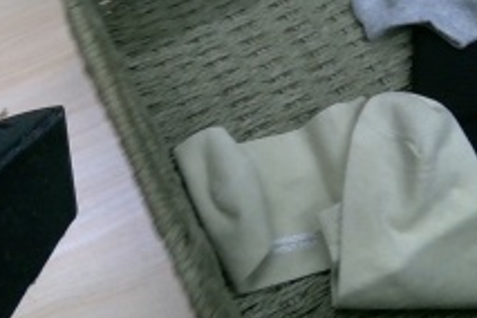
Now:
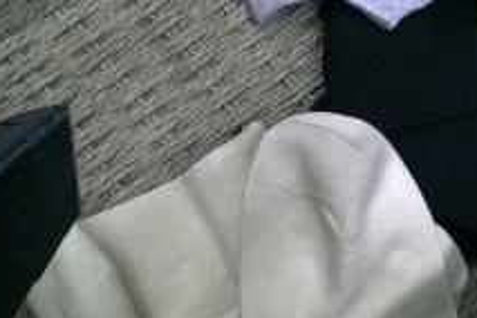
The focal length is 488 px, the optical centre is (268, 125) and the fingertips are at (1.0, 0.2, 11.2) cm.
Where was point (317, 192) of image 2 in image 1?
[405, 134]
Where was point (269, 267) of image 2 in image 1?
[366, 177]
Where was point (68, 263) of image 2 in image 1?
[223, 156]
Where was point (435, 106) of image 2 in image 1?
out of view
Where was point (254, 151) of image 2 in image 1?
[361, 108]
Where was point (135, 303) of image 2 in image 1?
[262, 200]
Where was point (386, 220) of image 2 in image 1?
[451, 162]
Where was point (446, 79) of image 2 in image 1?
out of view
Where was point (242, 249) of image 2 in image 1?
[348, 165]
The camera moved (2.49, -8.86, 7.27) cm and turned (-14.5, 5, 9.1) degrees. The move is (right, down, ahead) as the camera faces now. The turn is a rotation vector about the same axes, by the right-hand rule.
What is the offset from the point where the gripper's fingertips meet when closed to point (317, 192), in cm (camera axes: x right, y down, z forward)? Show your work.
Same point in image 1: (405, 134)
Lens distortion: small
With the camera's turn undone = (405, 134) rotated by (14.5, -5, -9.1) degrees = (353, -9)
Shift in y = -9 - 192 = -201 px
Pixels from centre = -9 - 125 = -134 px
Depth = (focal length * move down - pixels from centre * move ahead) / shift = (488 * (-8.86) - (-134) * 7.27) / (-201) = (-4323.68 - (-974.18)) / (-201) = -3349.5 / (-201) = 16.7 cm
Right of the camera = (x - centre x) * depth / focal length = (317 - 268) * 16.7 / 488 = 1.7 cm
Down from the camera = (y - centre y) * depth / focal length = (192 - 125) * 16.7 / 488 = 2.3 cm
Offset = (right, down, depth) - fingertips = (1.7, 2.3, 16.7) - (1.0, 0.2, 11.2) = (0.7, 2.1, 5.5) cm
Between the fingers? no
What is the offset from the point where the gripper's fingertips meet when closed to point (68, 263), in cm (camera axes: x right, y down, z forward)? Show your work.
Same point in image 1: (223, 156)
Lens distortion: small
With the camera's turn undone = (223, 156) rotated by (14.5, -5, -9.1) degrees = (174, 42)
Shift in y = 42 - 263 = -221 px
Pixels from centre = 42 - 125 = -83 px
Depth = (focal length * move down - pixels from centre * move ahead) / shift = (488 * (-8.86) - (-83) * 7.27) / (-221) = (-4323.68 - (-603.41)) / (-221) = -3720.27 / (-221) = 16.8 cm
Right of the camera = (x - centre x) * depth / focal length = (68 - 268) * 16.8 / 488 = -6.9 cm
Down from the camera = (y - centre y) * depth / focal length = (263 - 125) * 16.8 / 488 = 4.8 cm
Offset = (right, down, depth) - fingertips = (-6.9, 4.8, 16.8) - (1.0, 0.2, 11.2) = (-7.9, 4.6, 5.6) cm
Between the fingers? no
